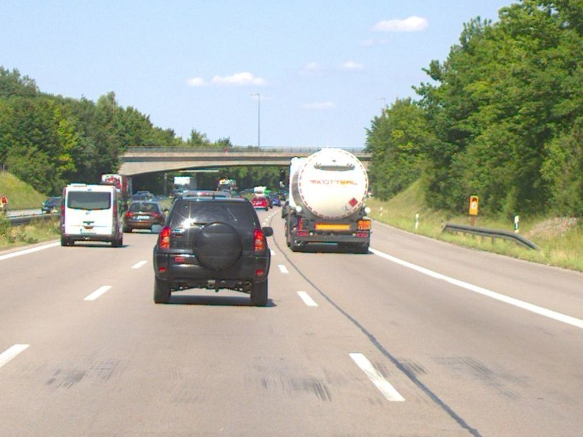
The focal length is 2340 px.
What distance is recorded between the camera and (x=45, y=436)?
48.0 feet

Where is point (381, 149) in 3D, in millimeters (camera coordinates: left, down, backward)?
(-2884, -2205, -75048)

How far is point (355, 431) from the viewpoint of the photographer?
50.9 ft

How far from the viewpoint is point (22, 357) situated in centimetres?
2163

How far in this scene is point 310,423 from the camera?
1607cm

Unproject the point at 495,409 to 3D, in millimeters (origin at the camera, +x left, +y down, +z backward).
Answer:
(-1538, 1435, -17724)

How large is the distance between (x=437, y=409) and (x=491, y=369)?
440 cm

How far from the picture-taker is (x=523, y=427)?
642 inches

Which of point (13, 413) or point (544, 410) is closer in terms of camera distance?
point (13, 413)

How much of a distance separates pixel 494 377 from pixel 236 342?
4.58 meters

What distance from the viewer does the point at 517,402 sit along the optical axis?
60.2 feet

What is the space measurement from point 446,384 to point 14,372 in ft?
12.1

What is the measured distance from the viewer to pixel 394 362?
22.4 metres

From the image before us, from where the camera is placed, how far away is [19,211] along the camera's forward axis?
78057mm

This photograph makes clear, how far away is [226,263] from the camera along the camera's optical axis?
3388cm

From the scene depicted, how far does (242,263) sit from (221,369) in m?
13.5

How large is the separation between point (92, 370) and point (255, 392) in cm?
225

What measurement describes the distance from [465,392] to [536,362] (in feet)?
13.4

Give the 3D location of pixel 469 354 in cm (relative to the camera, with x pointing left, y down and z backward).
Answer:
(-183, 138, -2401)
